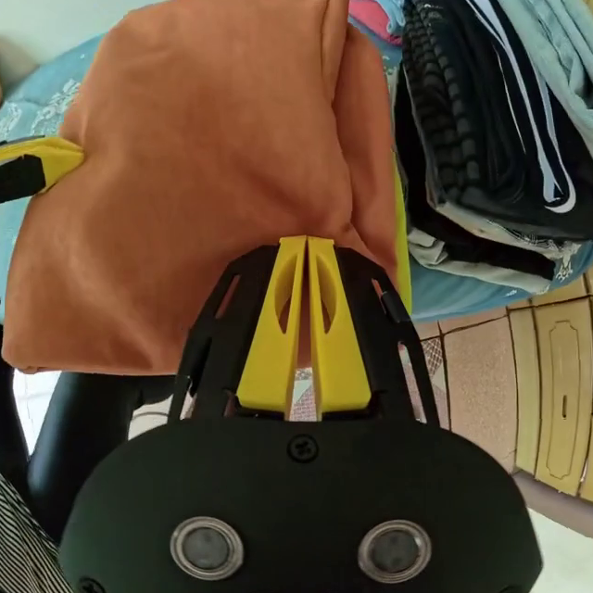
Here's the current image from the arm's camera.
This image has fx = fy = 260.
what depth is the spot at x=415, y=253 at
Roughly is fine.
392 mm

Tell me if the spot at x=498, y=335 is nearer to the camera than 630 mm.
no

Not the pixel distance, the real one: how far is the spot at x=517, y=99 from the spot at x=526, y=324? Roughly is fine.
1303 mm

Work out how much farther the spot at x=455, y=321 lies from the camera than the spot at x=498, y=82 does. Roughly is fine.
894 mm

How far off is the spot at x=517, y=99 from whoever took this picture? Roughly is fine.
158 mm

